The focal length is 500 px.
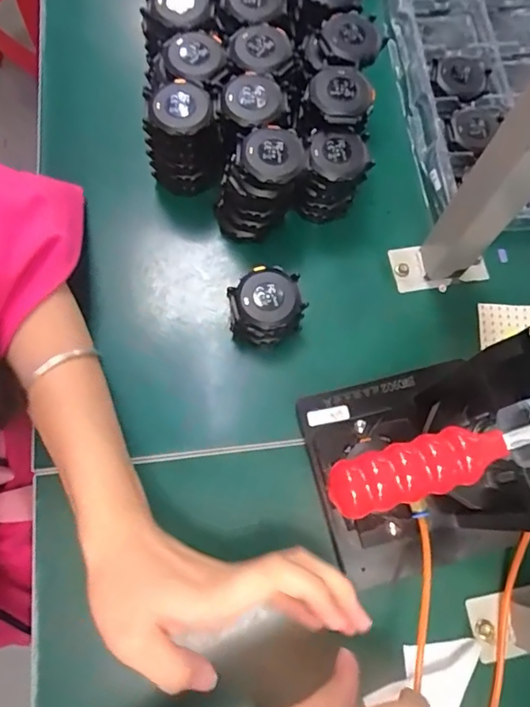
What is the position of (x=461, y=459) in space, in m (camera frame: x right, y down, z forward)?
(0.067, 0.036, 0.171)

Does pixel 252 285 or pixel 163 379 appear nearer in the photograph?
pixel 252 285

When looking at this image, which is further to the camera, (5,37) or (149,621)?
(5,37)

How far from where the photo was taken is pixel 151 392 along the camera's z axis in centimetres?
41.4

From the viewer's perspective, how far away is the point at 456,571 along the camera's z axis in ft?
1.153

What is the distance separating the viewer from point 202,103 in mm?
375

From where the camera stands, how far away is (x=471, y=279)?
424 millimetres

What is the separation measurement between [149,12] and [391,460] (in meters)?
0.406

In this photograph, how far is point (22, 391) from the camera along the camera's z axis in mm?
319

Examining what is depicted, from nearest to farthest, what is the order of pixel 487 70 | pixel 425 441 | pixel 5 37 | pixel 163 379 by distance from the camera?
pixel 425 441 → pixel 163 379 → pixel 487 70 → pixel 5 37

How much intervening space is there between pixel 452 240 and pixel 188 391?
0.801 ft

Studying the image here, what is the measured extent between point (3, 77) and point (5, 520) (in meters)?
1.383

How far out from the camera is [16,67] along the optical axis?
1.366 metres

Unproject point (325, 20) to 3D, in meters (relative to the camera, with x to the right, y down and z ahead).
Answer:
(0.049, -0.270, 0.407)

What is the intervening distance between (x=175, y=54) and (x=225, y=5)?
69 millimetres

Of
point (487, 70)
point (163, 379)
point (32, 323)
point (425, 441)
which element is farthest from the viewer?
point (487, 70)

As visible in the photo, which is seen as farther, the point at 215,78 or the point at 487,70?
the point at 487,70

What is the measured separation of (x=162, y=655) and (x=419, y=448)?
0.574ft

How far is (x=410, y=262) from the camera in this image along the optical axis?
42.2cm

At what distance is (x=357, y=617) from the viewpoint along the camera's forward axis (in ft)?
0.877

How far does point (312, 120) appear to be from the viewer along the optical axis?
15.18 inches

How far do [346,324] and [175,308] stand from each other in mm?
140

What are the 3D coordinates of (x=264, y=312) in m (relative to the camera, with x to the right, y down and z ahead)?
(0.000, -0.030, 0.365)
